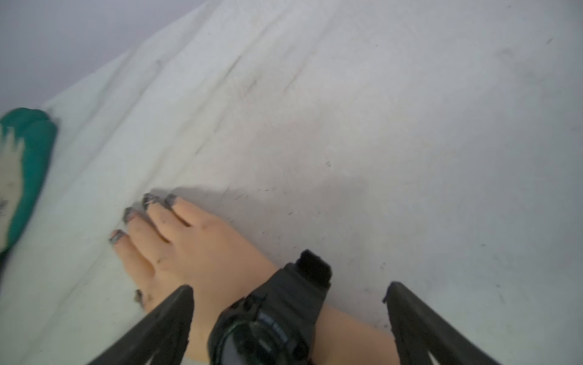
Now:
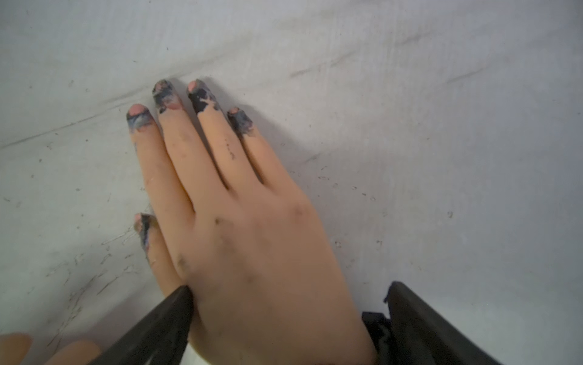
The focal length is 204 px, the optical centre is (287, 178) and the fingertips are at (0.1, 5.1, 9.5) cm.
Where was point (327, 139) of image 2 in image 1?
[230, 173]
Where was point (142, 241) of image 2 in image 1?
[141, 305]
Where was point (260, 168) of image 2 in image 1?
[183, 218]
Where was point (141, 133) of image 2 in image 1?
[118, 244]
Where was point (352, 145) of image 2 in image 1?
[246, 166]
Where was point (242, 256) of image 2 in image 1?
[181, 273]
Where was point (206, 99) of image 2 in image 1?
[149, 201]
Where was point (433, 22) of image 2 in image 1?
[259, 67]
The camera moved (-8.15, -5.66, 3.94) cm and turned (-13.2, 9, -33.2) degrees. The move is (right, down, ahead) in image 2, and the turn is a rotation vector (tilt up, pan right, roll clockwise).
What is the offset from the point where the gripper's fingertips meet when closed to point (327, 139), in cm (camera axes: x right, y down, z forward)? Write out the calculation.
Same point in image 1: (230, 173)
Lens distortion: small
With the camera's turn undone = (230, 173) rotated by (13.2, -9, 33.2) degrees = (219, 82)
Shift in x = 219 - 327 = -108 px
Pixels from centre = 219 - 287 = -68 px
Depth = (focal length * move right - pixels from centre * move ahead) / shift = (204 * (-8.15) - (-68) * 3.94) / (-108) = (-1662.6 - (-267.92)) / (-108) = -1394.68 / (-108) = 12.9 cm
Right of the camera ~ 2.5 cm
Down from the camera ~ -2.3 cm
From the fingertips = (right, down, depth) - fingertips = (2.5, -2.3, 12.9) - (0.1, 5.1, 9.5) = (2.4, -7.4, 3.4) cm
If I closed now, would that point be between the fingertips? no
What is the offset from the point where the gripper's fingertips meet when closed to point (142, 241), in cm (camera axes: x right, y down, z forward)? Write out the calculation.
Same point in image 1: (141, 305)
Lens distortion: small
With the camera's turn undone = (141, 305) rotated by (13.2, -9, 33.2) degrees = (60, 150)
Shift in y = 150 - 241 = -91 px
Pixels from centre = 150 - 178 = -28 px
Depth = (focal length * move down - pixels from centre * move ahead) / shift = (204 * (-5.66) - (-28) * 3.94) / (-91) = (-1154.64 - (-110.32)) / (-91) = -1044.32 / (-91) = 11.5 cm
Right of the camera ~ -8.2 cm
Down from the camera ~ 3.3 cm
From the fingertips = (right, down, depth) - fingertips = (-8.2, 3.3, 11.5) - (0.1, 5.1, 9.5) = (-8.3, -1.8, 2.0) cm
If I closed now, would that point be between the fingertips? no
